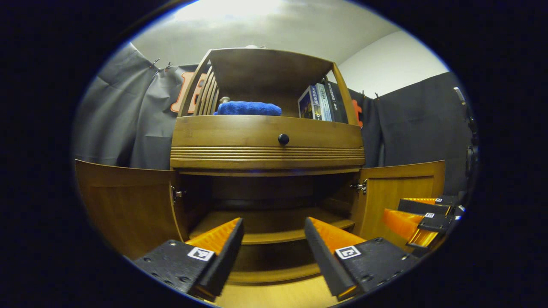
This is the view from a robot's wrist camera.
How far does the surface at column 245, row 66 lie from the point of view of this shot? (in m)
Close to 0.525m.
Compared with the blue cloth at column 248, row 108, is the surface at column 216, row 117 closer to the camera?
Yes.
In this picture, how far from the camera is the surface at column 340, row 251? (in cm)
About 6.0cm from the camera.
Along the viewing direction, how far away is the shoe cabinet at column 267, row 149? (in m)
Around 0.305m.
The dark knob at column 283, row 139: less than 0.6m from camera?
Yes.
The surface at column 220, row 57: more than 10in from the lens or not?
Yes.
